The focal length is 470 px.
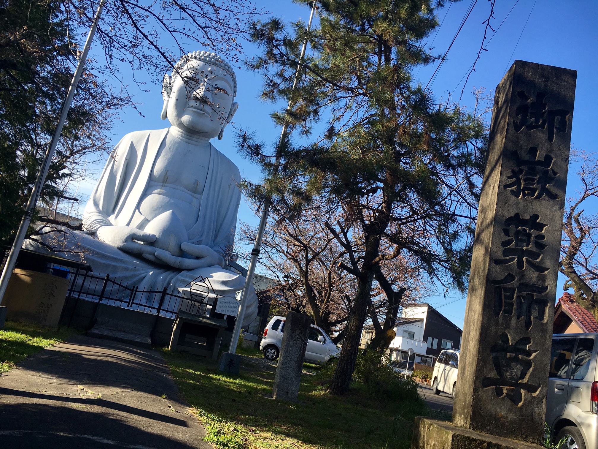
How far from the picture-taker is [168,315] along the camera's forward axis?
1200 centimetres

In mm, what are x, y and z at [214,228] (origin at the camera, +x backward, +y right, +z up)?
(-15398, -2786, -142)

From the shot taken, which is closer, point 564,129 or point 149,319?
point 564,129

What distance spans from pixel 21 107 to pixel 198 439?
5857mm

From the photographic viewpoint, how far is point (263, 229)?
939 centimetres

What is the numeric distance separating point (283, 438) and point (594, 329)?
15010mm

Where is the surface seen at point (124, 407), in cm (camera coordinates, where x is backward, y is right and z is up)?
(-435, -163, -170)

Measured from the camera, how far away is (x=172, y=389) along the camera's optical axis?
19.4 feet

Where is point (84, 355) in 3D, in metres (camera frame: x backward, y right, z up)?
(-7.00, -3.22, -1.96)

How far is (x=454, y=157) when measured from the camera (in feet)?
25.7

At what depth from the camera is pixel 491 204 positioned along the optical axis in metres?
4.48

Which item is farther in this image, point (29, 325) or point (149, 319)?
point (149, 319)

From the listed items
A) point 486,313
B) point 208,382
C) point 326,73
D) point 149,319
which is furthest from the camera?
point 149,319

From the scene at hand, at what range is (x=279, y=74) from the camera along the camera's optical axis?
8.79 meters

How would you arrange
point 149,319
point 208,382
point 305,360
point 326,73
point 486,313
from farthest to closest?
point 305,360 → point 149,319 → point 326,73 → point 208,382 → point 486,313

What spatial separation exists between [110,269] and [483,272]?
1075 centimetres

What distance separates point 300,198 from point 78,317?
622 centimetres

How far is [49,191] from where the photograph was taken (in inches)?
381

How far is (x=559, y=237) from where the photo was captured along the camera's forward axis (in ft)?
14.1

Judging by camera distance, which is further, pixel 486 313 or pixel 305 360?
pixel 305 360

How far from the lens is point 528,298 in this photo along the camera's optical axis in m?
4.19

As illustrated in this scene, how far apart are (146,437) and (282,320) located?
12788 mm

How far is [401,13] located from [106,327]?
28.8ft
